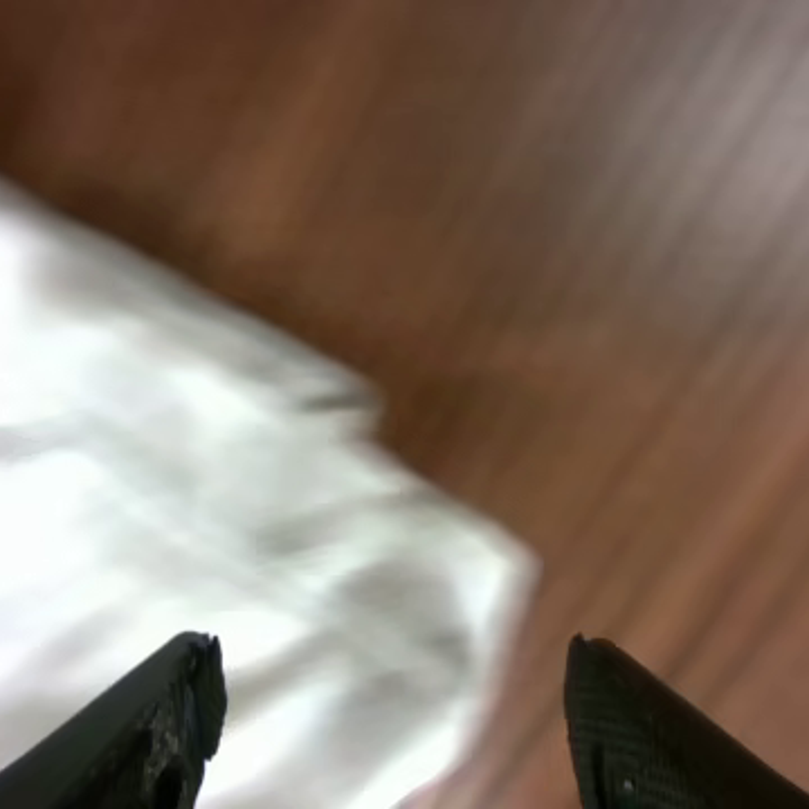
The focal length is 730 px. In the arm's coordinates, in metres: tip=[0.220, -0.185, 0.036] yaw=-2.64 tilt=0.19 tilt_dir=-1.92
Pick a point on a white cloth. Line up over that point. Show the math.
White cloth: at (12, 448)
Spot straight below the gripper: (358, 510)
Error right in the picture ≈ -0.061 m
Error up in the picture ≈ 0.016 m
Picture right, in the arm's axes = (cos(yaw), sin(yaw)) = (cos(-2.64), sin(-2.64)) = (-0.877, -0.481)
Picture up, in the arm's axes = (-sin(yaw), cos(yaw)) = (0.481, -0.877)
Move = error right · picture right + error up · picture up = -0.061 · (-0.877, -0.481) + 0.016 · (0.481, -0.877) = (0.061, 0.015) m
Goal = tip + move = (0.220, -0.185) + (0.061, 0.015) = (0.281, -0.170) m
Length of the move = √(0.061² + 0.015²) = 0.063 m
Lined up before moving (within 0.02 m)? 0.063 ≥ 0.02, so no
